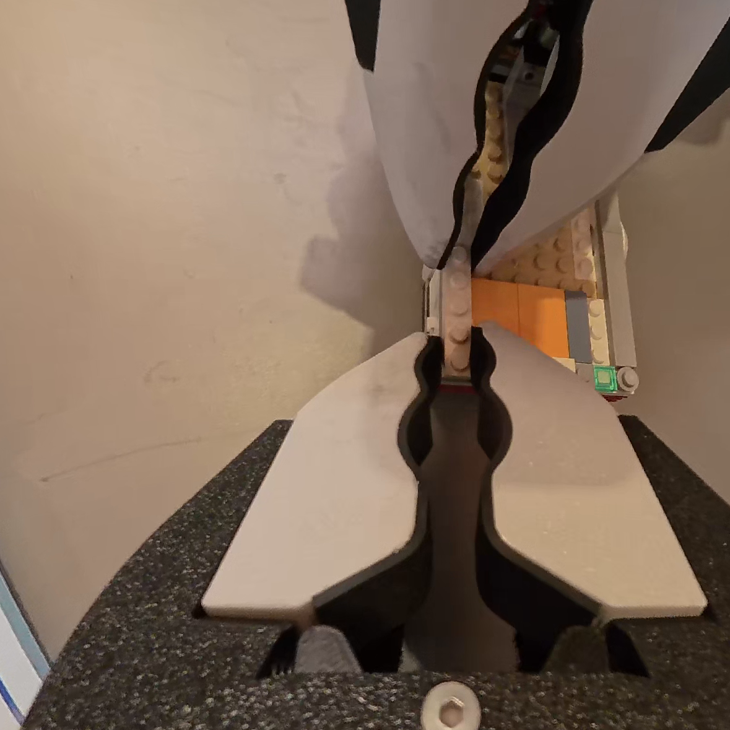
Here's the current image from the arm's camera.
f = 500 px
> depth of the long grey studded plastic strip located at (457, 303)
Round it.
14 centimetres
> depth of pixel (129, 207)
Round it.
17 centimetres
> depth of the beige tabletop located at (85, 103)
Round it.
18 centimetres
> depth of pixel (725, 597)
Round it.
6 centimetres
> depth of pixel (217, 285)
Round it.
17 centimetres
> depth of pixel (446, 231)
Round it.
13 centimetres
